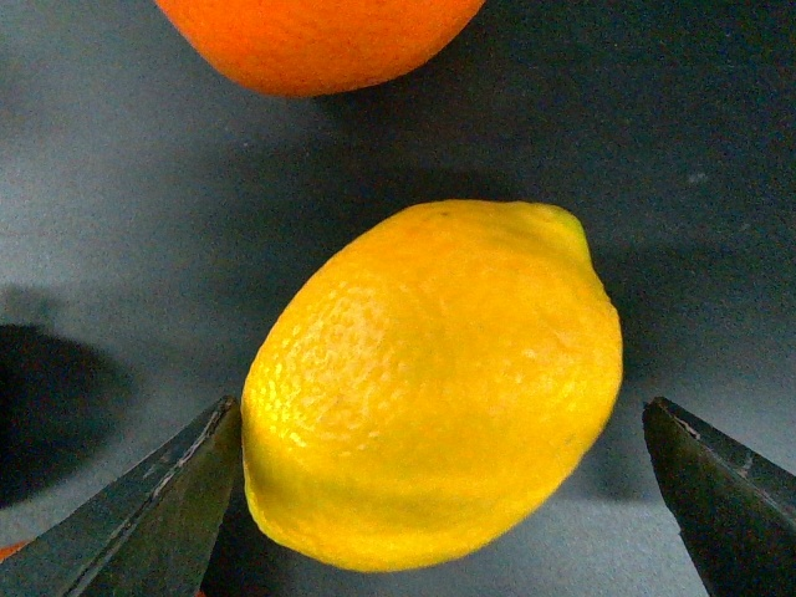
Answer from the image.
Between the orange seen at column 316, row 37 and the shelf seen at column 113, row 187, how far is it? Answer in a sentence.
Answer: The straight-line distance between the shelf seen at column 113, row 187 and the orange seen at column 316, row 37 is 10.0 cm.
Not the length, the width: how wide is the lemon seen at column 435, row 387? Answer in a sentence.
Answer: The breadth of the lemon seen at column 435, row 387 is about 7.0 cm.
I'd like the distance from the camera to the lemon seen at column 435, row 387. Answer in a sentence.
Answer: From where the picture was taken, the lemon seen at column 435, row 387 is about 7.7 cm away.
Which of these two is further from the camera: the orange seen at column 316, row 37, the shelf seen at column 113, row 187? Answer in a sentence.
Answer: In this photo, of the orange seen at column 316, row 37 and the shelf seen at column 113, row 187, the more distant one is the shelf.
